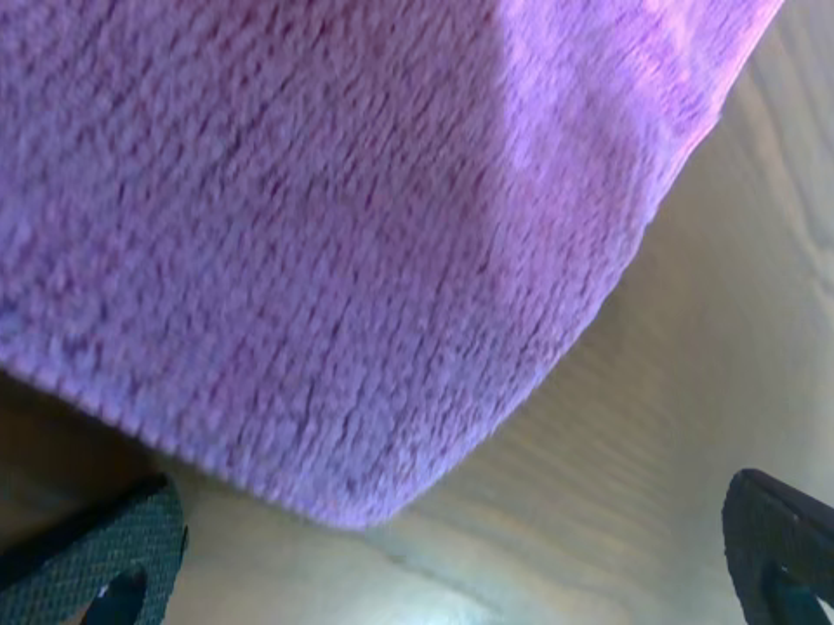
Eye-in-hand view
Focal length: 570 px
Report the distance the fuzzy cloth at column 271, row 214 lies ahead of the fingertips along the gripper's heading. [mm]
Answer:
approximately 19 millimetres
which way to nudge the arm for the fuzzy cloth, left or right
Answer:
left
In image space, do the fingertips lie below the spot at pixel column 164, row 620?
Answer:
no
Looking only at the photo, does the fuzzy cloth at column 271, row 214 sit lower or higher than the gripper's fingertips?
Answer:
higher
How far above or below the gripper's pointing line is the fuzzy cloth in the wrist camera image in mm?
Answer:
up 47 millimetres
